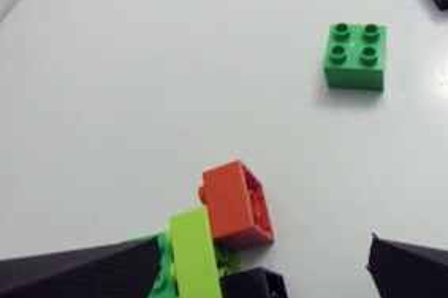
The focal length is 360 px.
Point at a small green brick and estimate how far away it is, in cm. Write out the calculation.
Location: (353, 54)
Edges: (325, 54), (384, 58)
Size in the image = √((384 − 325)² + (58 − 54)²) = 59 px
Actual size ≈ 3.0 cm
Distance from the camera = focal length × actual size ÷ size in the image = 360 × 3.0 ÷ 59 = 18.3 cm
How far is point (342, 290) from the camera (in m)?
0.149
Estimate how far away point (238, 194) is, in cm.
15.0
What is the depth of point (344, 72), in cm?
17.8
